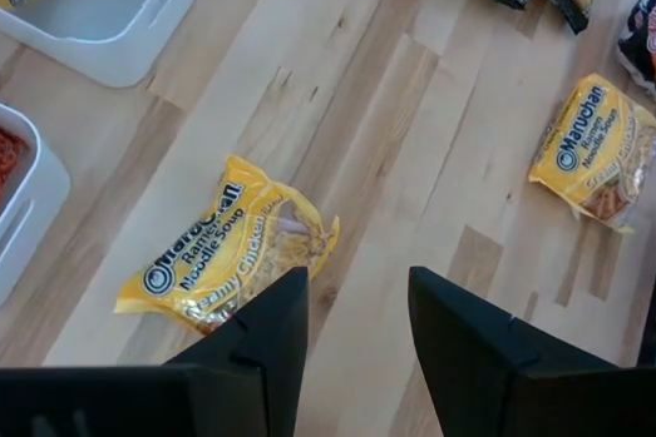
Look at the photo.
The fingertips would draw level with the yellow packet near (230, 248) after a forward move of one hundred seventy millimetres.
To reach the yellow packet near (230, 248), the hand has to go left.
